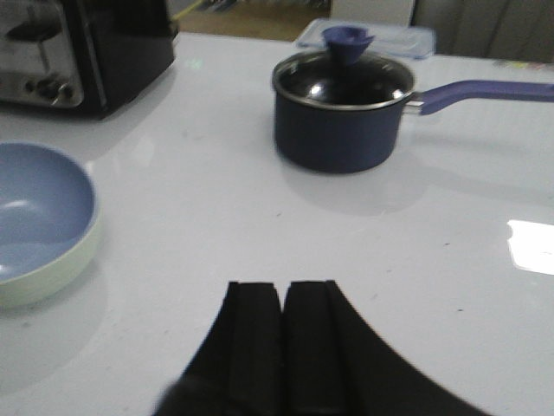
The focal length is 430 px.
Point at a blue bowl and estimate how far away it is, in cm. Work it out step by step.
Pixel: (48, 205)
Endpoints: (49, 148), (49, 294)
Span in pixels = 294 - 148 = 146 px
Physical span ≈ 13.3 cm
Depth = focal length · physical span / span in pixels = 430 · 13.3 / 146 = 39.2 cm
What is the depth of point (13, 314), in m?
0.357
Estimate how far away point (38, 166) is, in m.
0.398
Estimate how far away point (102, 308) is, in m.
0.363
